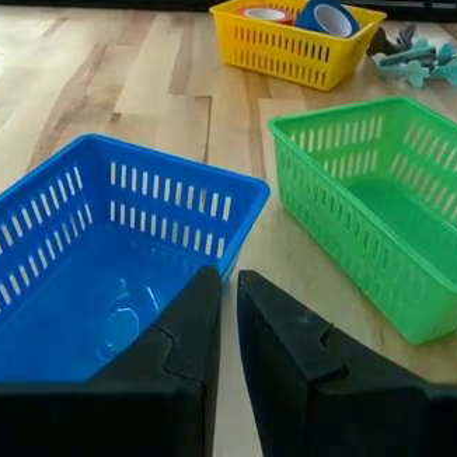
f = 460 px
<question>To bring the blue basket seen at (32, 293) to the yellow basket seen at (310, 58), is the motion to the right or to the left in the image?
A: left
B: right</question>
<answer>B</answer>
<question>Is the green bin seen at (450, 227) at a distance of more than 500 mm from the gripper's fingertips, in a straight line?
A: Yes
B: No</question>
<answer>B</answer>
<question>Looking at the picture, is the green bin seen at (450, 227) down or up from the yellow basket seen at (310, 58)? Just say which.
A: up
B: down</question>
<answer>B</answer>
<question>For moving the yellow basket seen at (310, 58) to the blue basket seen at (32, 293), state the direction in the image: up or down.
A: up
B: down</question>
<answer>B</answer>
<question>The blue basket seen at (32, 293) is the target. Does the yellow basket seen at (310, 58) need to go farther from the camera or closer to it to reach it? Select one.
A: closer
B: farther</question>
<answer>A</answer>
